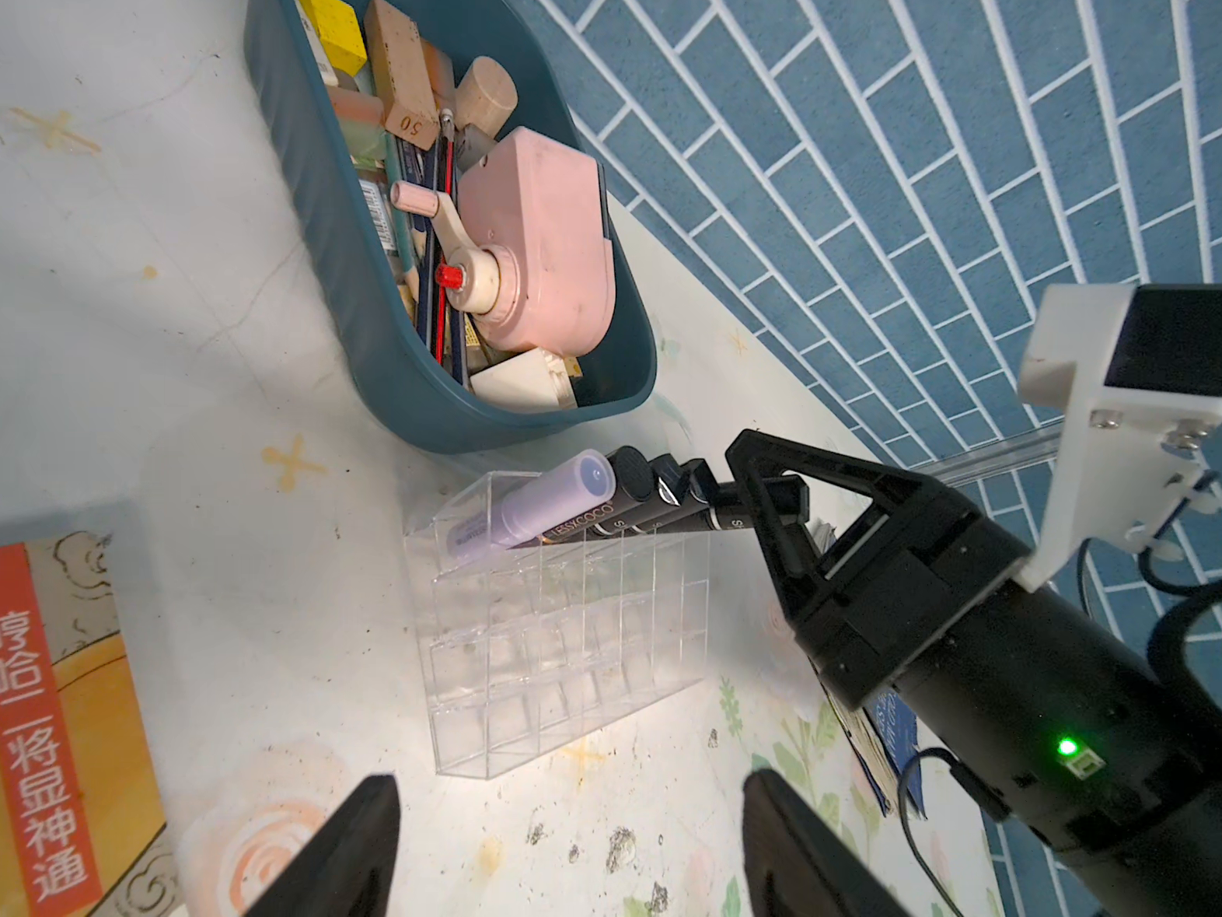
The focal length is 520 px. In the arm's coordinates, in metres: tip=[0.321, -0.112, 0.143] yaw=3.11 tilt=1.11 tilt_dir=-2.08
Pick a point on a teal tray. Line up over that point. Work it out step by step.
Teal tray: at (325, 226)
Going straight down, the gripper lands at: (316, 767)
Error right in the picture ≈ -0.047 m
Error up in the picture ≈ 0.183 m
Picture right, in the arm's axes = (cos(yaw), sin(yaw)) = (cos(3.11), sin(3.11)) = (-1.000, 0.032)
Picture up, in the arm's axes = (-sin(yaw), cos(yaw)) = (-0.032, -1.000)
Move = error right × picture right + error up × picture up = -0.047 × (-1.000, 0.032) + 0.183 × (-0.032, -1.000) = (0.041, -0.185) m
Goal = tip + move = (0.321, -0.112) + (0.041, -0.185) = (0.362, -0.297) m
Distance to move = √(0.041² + (-0.185)²) = 0.189 m
Lined up before the move (within 0.02 m)? 0.189 ≥ 0.02, so no
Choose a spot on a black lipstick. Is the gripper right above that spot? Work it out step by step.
Black lipstick: at (730, 518)
Going straight down, the gripper lands at: (316, 767)
Error right in the picture ≈ 0.107 m
Error up in the picture ≈ 0.084 m
Picture right, in the arm's axes = (cos(yaw), sin(yaw)) = (cos(3.11), sin(3.11)) = (-1.000, 0.032)
Picture up, in the arm's axes = (-sin(yaw), cos(yaw)) = (-0.032, -1.000)
Move = error right × picture right + error up × picture up = 0.107 × (-1.000, 0.032) + 0.084 × (-0.032, -1.000) = (-0.110, -0.081) m
Goal = tip + move = (0.321, -0.112) + (-0.110, -0.081) = (0.211, -0.193) m
Distance to move = √((-0.110)² + (-0.081)²) = 0.137 m
Lined up (within 0.02 m)? 0.137 ≥ 0.02, so no
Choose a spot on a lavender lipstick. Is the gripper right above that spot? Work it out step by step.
Lavender lipstick: at (535, 500)
Going straight down, the gripper lands at: (316, 767)
Error right in the picture ≈ 0.027 m
Error up in the picture ≈ 0.076 m
Picture right, in the arm's axes = (cos(yaw), sin(yaw)) = (cos(3.11), sin(3.11)) = (-1.000, 0.032)
Picture up, in the arm's axes = (-sin(yaw), cos(yaw)) = (-0.032, -1.000)
Move = error right × picture right + error up × picture up = 0.027 × (-1.000, 0.032) + 0.076 × (-0.032, -1.000) = (-0.029, -0.075) m
Goal = tip + move = (0.321, -0.112) + (-0.029, -0.075) = (0.292, -0.187) m
Distance to move = √((-0.029)² + (-0.075)²) = 0.080 m
Lined up (within 0.02 m)? 0.080 ≥ 0.02, so no
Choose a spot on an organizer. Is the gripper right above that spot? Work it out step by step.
Organizer: at (551, 655)
Going straight down, the gripper lands at: (316, 767)
Error right in the picture ≈ 0.104 m
Error up in the picture ≈ 0.046 m
Picture right, in the arm's axes = (cos(yaw), sin(yaw)) = (cos(3.11), sin(3.11)) = (-1.000, 0.032)
Picture up, in the arm's axes = (-sin(yaw), cos(yaw)) = (-0.032, -1.000)
Move = error right × picture right + error up × picture up = 0.104 × (-1.000, 0.032) + 0.046 × (-0.032, -1.000) = (-0.105, -0.043) m
Goal = tip + move = (0.321, -0.112) + (-0.105, -0.043) = (0.216, -0.155) m
Distance to move = √((-0.105)² + (-0.043)²) = 0.113 m
Lined up (within 0.02 m)? 0.113 ≥ 0.02, so no
